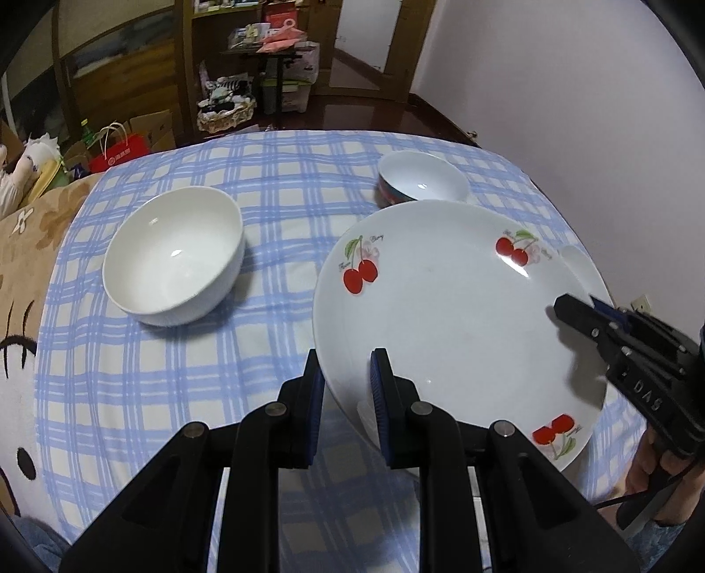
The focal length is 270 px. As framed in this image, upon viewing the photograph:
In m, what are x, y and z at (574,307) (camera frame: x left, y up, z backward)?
(-0.145, -0.013, -0.130)

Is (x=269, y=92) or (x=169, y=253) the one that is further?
(x=269, y=92)

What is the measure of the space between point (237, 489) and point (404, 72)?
7.446 ft

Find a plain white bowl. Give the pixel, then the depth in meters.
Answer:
(174, 262), 0.224 meters

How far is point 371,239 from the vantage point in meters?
0.17

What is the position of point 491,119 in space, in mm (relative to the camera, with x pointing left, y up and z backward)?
(-813, 960, -1176)

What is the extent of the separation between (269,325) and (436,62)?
2135 millimetres

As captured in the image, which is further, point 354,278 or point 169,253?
point 169,253

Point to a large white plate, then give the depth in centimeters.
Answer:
(450, 309), 16.8 centimeters

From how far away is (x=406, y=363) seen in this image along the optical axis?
146 mm

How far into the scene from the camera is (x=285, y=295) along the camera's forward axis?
0.23 meters

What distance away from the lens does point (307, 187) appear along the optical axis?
0.31m

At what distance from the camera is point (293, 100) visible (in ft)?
4.08

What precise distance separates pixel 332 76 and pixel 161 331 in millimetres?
2068

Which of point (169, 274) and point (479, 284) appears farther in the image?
point (169, 274)

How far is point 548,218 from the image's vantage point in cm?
39.7

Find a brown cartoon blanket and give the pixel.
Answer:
[27, 273]

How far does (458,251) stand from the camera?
0.605 feet

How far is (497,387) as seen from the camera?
14.4 centimetres

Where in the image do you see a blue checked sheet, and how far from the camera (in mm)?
(176,388), 175 mm

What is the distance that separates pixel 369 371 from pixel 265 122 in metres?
1.43
